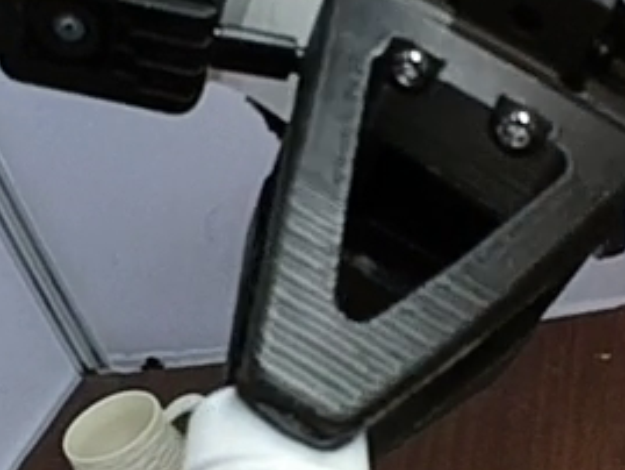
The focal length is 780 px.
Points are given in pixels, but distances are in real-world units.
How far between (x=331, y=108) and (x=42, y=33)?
0.079 meters

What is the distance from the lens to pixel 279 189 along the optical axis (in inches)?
4.39

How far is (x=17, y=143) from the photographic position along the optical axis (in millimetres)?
844

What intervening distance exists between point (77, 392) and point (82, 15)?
2.602 ft

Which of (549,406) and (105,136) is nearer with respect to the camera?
(549,406)

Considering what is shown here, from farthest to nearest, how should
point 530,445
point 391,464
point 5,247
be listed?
point 5,247, point 391,464, point 530,445

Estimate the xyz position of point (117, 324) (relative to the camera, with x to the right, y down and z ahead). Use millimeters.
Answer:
(-241, 111, 943)

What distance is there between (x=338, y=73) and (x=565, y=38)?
1.76 inches

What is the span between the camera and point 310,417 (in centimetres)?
9.5

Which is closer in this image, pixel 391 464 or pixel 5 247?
pixel 391 464

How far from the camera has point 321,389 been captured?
96 mm

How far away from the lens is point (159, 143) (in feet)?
2.606

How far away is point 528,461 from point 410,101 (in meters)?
0.489

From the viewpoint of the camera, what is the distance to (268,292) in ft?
0.335

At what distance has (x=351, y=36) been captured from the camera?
12.8 cm

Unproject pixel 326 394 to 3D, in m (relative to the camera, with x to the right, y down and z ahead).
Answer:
(0.002, 0.020, 0.096)

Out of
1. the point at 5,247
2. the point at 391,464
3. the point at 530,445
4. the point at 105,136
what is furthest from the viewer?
the point at 5,247

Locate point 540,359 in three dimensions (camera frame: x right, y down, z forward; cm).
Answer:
(20.0, 10.8, 66.0)

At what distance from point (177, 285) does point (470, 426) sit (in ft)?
1.317

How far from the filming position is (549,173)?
0.418 ft

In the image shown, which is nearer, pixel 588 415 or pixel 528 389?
pixel 588 415

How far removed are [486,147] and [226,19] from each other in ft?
0.236

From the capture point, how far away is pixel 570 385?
0.615 meters
